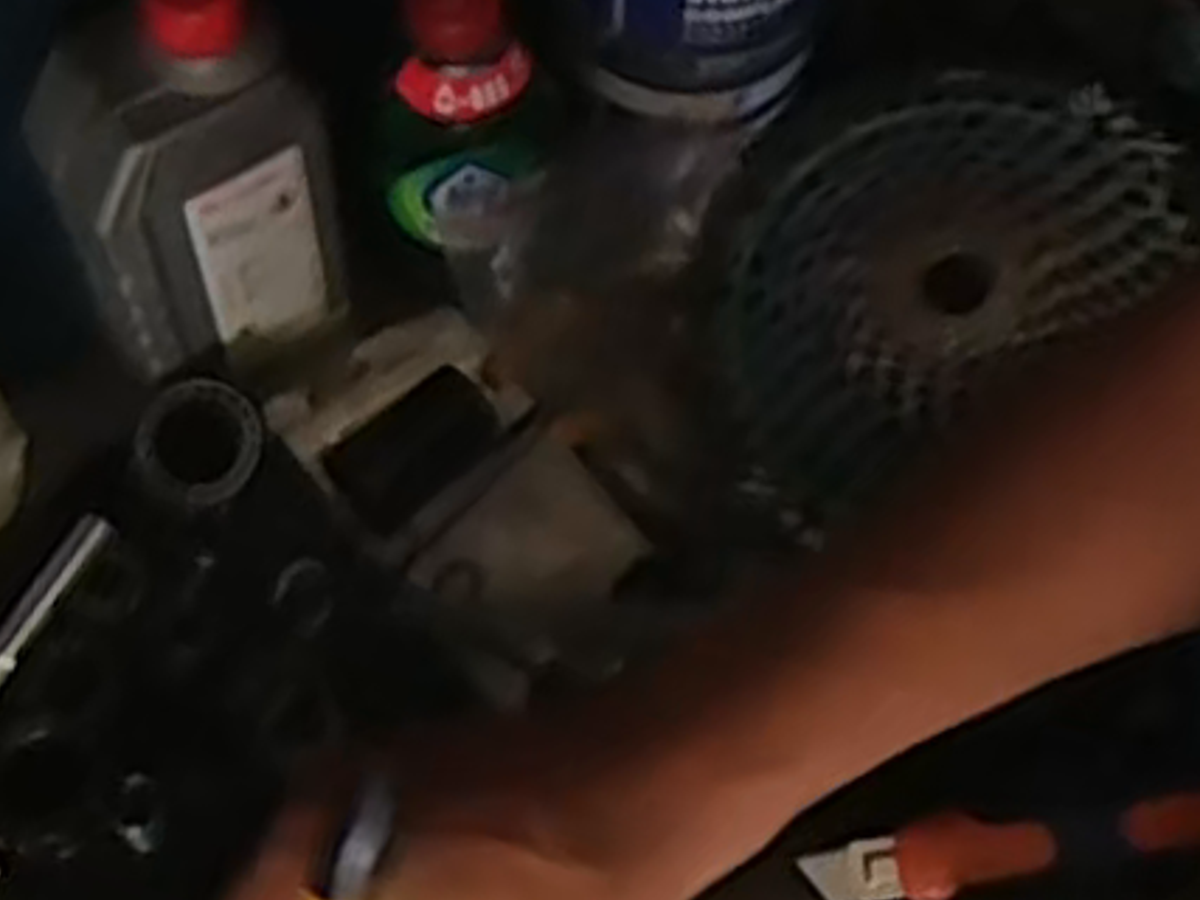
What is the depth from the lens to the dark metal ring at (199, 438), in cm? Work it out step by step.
Edge pixels: (199, 375), (199, 515)
Actual span parallel to the image plane ~ 4.8 cm
Span in the image = 515 - 375 = 140 px
Focal length ~ 1700 px
Depth = focal length * actual span / span in the image = 1700 * 4.8 / 140 = 58.3 cm
